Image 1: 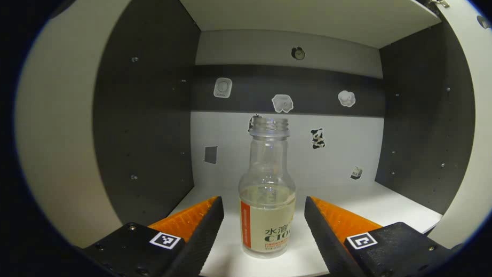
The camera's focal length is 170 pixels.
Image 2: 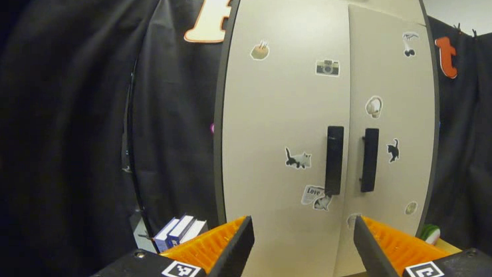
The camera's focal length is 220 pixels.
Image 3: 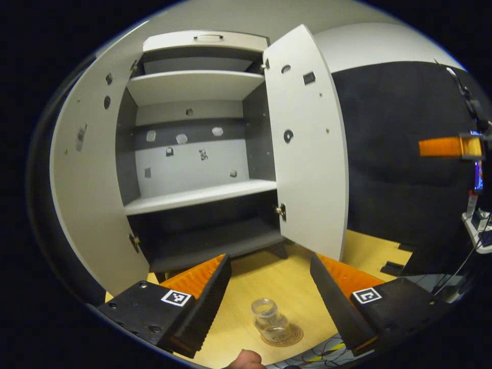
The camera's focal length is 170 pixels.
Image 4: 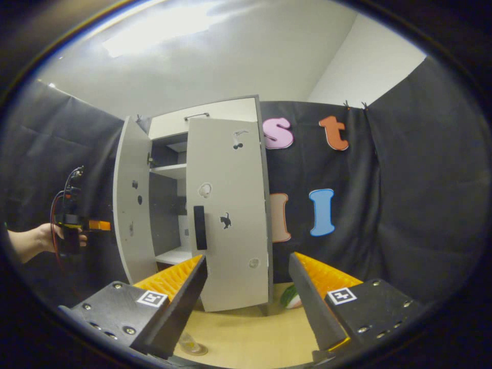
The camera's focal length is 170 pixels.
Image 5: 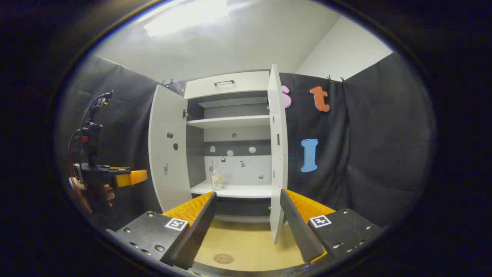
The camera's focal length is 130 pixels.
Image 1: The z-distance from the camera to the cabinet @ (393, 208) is 22cm.
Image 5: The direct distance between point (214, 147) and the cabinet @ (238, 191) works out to 41cm.
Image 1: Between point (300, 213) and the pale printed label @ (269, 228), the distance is 16cm.
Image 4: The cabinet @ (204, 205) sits 50cm from the camera.
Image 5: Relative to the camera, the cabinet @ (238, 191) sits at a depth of 68cm.
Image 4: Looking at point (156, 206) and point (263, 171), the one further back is point (156, 206).
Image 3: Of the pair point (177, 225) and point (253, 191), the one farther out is point (177, 225).
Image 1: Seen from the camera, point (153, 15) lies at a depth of 15cm.
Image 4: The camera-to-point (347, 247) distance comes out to 84cm.
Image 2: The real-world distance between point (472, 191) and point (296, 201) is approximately 105cm.
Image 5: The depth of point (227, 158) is 90cm.
